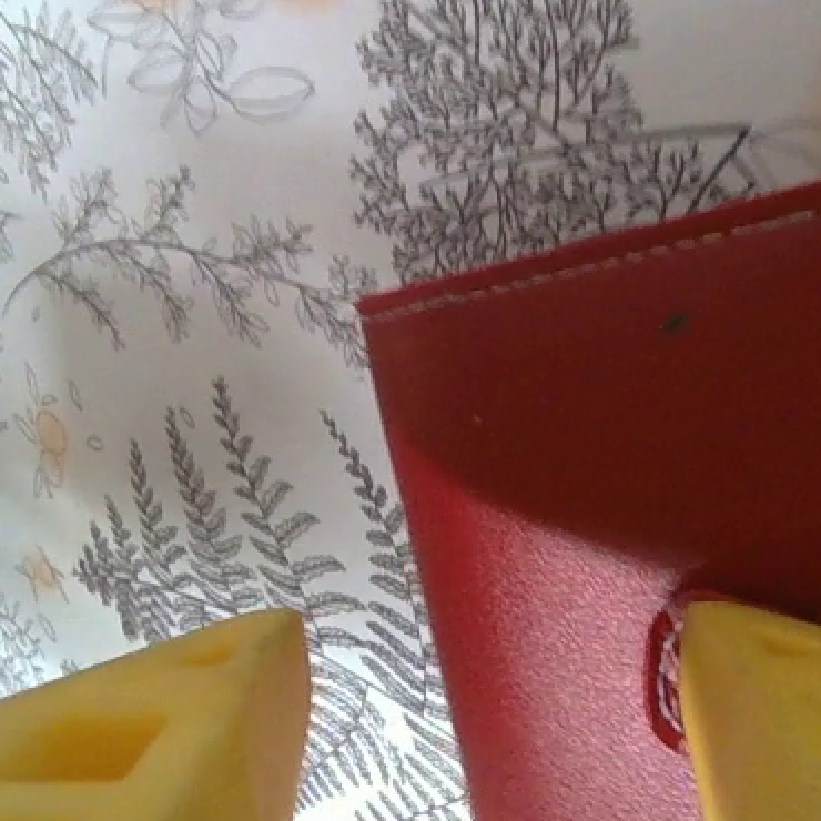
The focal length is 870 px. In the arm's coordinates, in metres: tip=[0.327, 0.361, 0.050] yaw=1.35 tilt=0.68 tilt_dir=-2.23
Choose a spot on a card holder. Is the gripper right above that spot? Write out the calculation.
Card holder: at (657, 449)
Spot straight below the gripper: (557, 598)
Offset right in the picture ~ 0.013 m
Offset up in the picture ~ 0.020 m
Picture right, in the arm's axes = (cos(yaw), sin(yaw)) = (cos(1.35), sin(1.35)) = (0.219, 0.976)
Picture up, in the arm's axes = (-sin(yaw), cos(yaw)) = (-0.976, 0.219)
Move = offset right * picture right + offset up * picture up = 0.013 * (0.219, 0.976) + 0.020 * (-0.976, 0.219) = (-0.017, 0.017) m
Target = tip + move = (0.327, 0.361) + (-0.017, 0.017) = (0.310, 0.378) m
Length of the move = sqrt((-0.017)**2 + 0.017**2) = 0.024 m
Lined up (within 0.02 m)? 0.024 >= 0.02, so no
